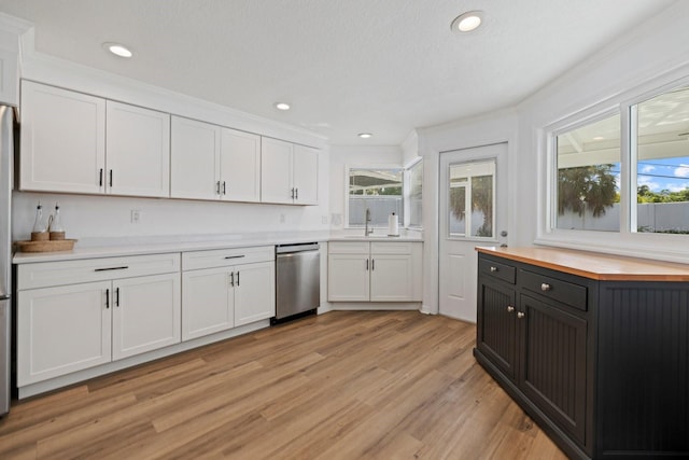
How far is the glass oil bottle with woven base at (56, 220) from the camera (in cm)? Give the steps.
Endpoints: (55, 205), (60, 240)
True size ≈ 27.7 cm
Size in pixels = √((60 − 55)² + (240 − 205)²) = 35 px
Focal length ≈ 310 px
Distance = focal length × true size ÷ size in pixels = 310 × 27.7 ÷ 35 = 245.3 cm
